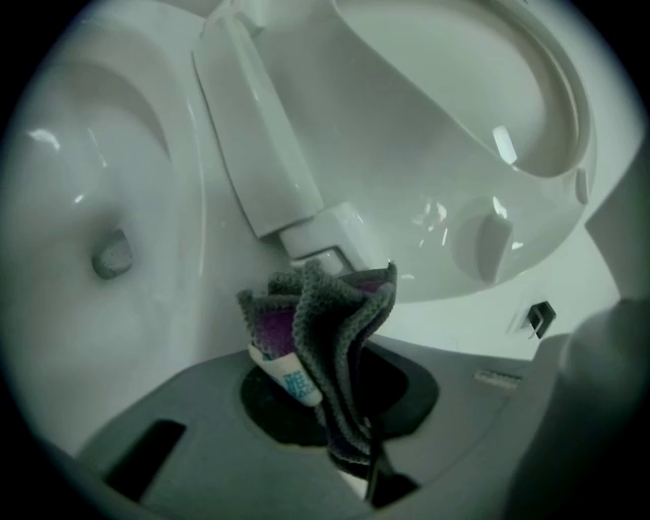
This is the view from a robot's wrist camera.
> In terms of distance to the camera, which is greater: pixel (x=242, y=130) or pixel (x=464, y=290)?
Pixel (x=464, y=290).
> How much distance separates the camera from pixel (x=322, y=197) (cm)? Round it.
8cm.
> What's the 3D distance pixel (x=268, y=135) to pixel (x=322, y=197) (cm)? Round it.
4cm.
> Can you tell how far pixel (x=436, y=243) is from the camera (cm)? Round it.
8cm.
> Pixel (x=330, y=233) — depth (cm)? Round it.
8cm.
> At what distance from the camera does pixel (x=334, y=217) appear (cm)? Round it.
8cm.
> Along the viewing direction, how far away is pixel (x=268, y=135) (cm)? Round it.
6cm.
